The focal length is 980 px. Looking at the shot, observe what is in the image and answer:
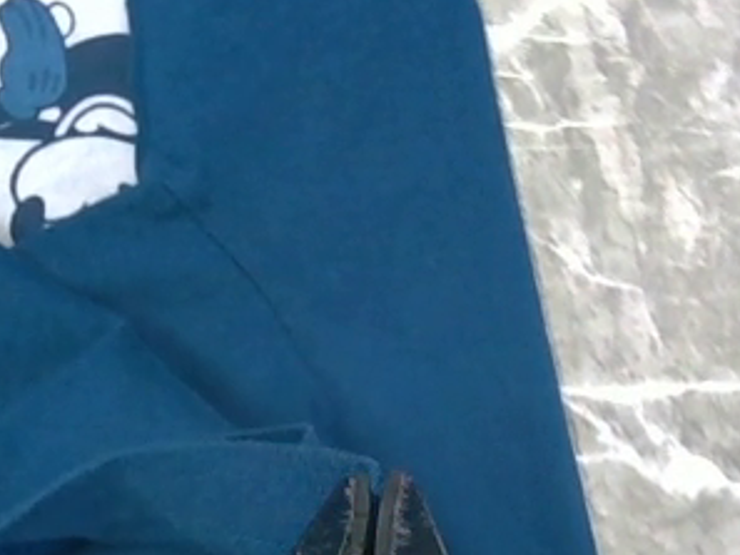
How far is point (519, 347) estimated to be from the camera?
0.28m

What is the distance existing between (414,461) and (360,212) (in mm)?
70

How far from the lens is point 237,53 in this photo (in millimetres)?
264

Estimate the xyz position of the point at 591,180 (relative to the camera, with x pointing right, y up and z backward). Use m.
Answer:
(0.064, 0.028, -0.283)

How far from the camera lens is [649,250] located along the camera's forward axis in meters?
0.28

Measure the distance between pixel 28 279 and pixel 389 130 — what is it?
0.344ft

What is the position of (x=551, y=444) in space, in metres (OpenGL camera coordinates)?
(0.052, -0.048, -0.275)

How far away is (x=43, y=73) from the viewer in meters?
0.27

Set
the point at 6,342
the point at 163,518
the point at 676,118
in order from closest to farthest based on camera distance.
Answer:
the point at 163,518 < the point at 6,342 < the point at 676,118

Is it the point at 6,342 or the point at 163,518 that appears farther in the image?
the point at 6,342

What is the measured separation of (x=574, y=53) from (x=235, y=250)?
0.361ft

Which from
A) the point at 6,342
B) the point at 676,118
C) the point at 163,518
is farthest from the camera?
the point at 676,118

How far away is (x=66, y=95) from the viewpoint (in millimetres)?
273

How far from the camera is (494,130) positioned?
0.902ft

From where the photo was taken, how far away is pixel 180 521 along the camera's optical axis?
20.1 centimetres

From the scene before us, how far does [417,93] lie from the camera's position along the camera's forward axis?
10.69 inches

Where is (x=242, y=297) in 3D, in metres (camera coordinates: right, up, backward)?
(-0.034, -0.006, -0.268)

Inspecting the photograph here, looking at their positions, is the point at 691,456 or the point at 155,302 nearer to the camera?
the point at 155,302

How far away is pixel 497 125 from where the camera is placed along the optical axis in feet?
0.90

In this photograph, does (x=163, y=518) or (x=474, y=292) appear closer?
(x=163, y=518)

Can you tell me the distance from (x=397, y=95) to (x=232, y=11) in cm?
4.8

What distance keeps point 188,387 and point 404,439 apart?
0.200ft

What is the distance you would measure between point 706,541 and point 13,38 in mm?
245
